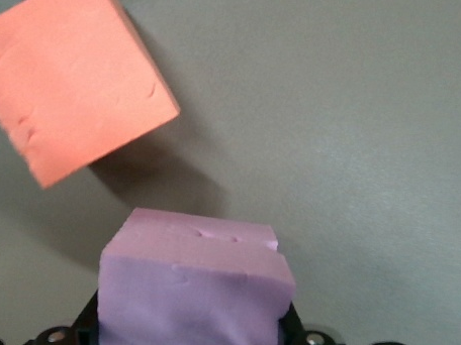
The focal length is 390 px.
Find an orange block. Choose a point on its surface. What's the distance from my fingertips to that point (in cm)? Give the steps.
Where the fingertips would meet: at (193, 313), depth ≈ 16.4 cm
Orange block: at (61, 68), depth ≈ 14.2 cm
Forward = object depth − fingertip depth = 14.2 − 16.4 = -2.2 cm
Right of the fingertips ≈ -4.7 cm
Down from the fingertips ≈ -9.8 cm
Distance = √(forward² + right² + down²) = √((-2.2)² + (-4.7)² + (-9.8)²) = 11.1 cm
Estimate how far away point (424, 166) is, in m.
0.221
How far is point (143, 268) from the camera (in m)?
0.122
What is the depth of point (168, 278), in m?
0.122
